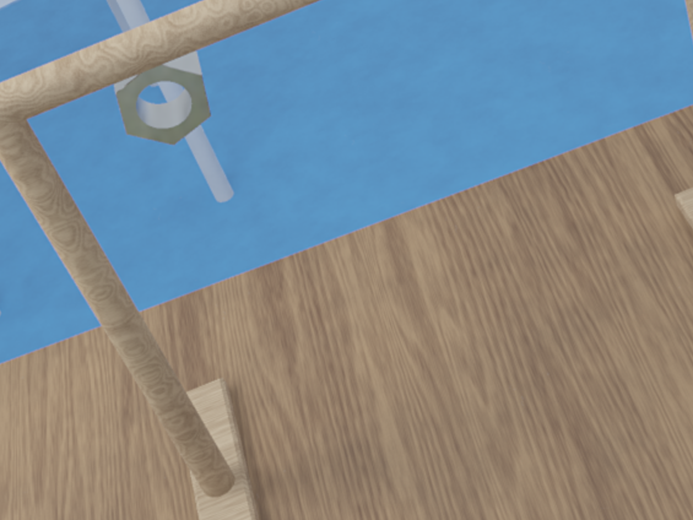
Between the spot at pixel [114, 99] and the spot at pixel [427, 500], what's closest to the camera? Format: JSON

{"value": "spot at pixel [427, 500]"}

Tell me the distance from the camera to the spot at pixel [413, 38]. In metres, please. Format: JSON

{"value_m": 2.36}

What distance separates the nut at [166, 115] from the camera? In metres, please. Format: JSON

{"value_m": 0.68}

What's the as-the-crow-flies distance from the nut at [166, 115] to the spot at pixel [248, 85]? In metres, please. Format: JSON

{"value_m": 1.75}

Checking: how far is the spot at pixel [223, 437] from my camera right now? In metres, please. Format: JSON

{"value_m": 0.84}

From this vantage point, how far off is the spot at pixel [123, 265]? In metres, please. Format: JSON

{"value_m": 2.18}

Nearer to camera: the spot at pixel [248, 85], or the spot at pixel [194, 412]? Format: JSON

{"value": "spot at pixel [194, 412]"}

